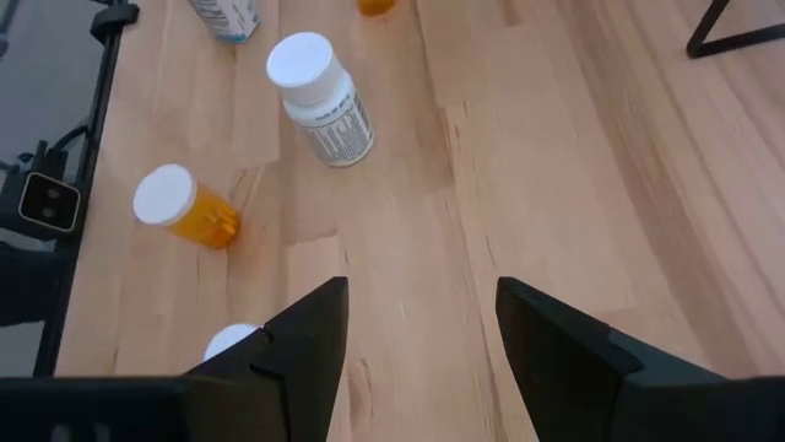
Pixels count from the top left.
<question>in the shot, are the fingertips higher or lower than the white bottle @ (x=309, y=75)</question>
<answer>Lower.</answer>
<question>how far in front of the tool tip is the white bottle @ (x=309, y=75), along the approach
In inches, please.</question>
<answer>6.3in.</answer>
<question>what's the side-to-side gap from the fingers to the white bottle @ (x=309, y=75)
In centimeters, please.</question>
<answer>Left 5.9cm.</answer>
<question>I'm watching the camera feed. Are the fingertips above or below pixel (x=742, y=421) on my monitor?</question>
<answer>Above.</answer>
